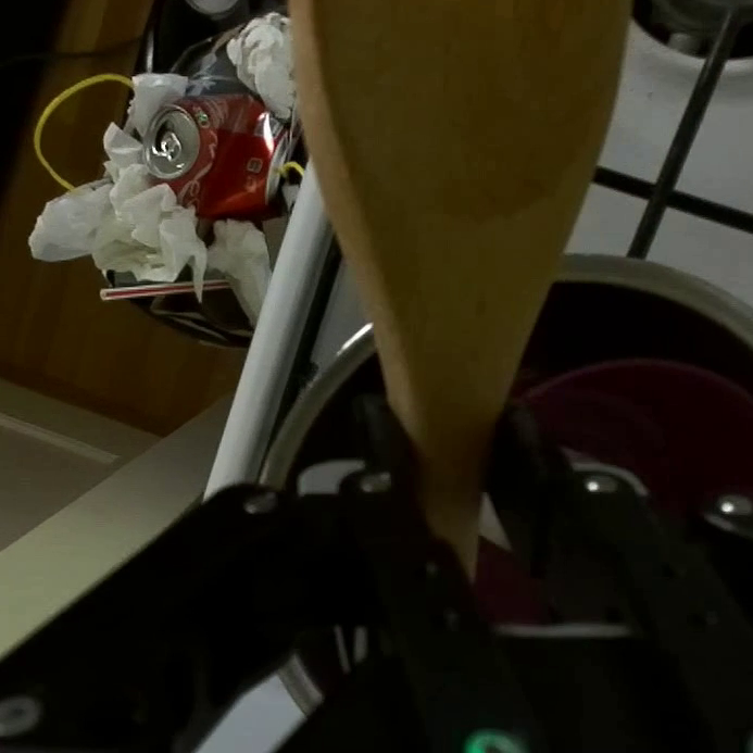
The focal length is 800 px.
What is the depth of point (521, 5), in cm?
12.6
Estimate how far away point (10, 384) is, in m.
1.367
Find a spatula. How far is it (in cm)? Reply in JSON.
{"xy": [457, 64], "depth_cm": 12.8}
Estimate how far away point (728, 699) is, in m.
0.075
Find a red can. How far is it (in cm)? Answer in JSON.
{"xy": [216, 146], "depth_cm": 60.3}
